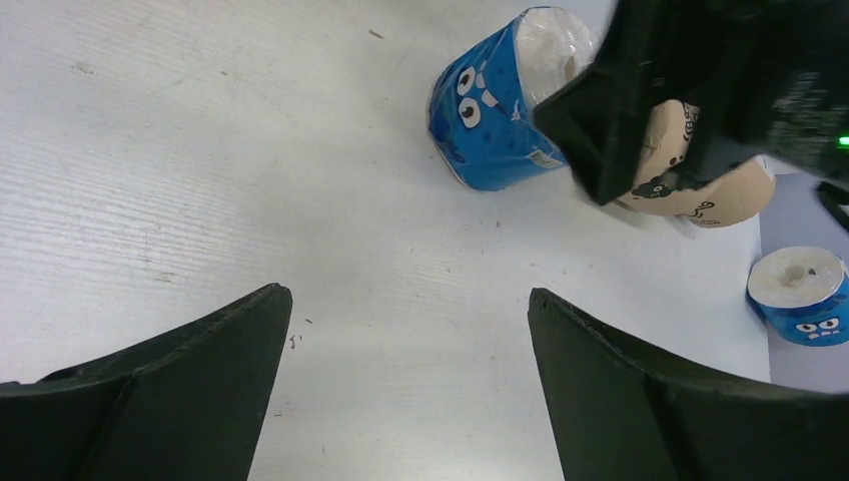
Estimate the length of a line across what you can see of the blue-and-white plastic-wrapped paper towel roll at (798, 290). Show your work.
True size ≈ 13.9 cm
Endpoints: (798, 247), (798, 343)
Apparent size = 343 - 247 = 96 px
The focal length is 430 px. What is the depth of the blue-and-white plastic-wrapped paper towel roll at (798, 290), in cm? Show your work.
Distance = focal length · true size / apparent size = 430 · 13.9 / 96 = 62.3 cm
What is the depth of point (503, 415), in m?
0.361
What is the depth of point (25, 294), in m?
0.208
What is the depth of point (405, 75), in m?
0.347
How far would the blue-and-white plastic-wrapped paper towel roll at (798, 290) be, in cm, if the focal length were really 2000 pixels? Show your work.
Distance = focal length · true size / apparent size = 2000 · 13.9 / 96 = 289.6 cm
